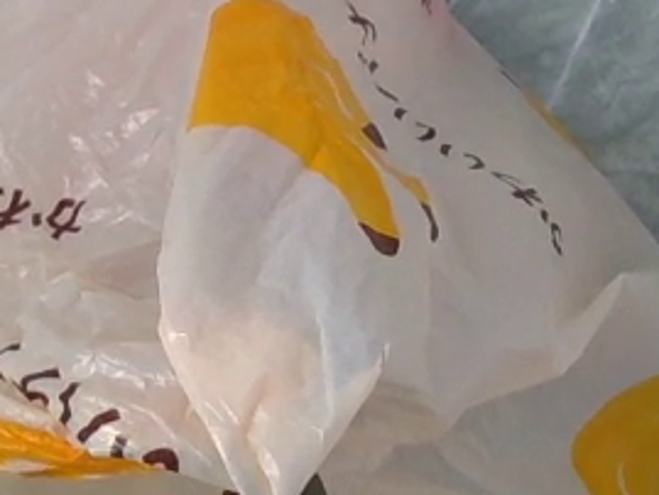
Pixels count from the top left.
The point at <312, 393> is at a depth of 12 cm.
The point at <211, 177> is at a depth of 14 cm.
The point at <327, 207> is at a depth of 14 cm.
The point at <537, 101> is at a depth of 30 cm.
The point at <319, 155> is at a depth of 14 cm.
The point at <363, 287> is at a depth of 13 cm.
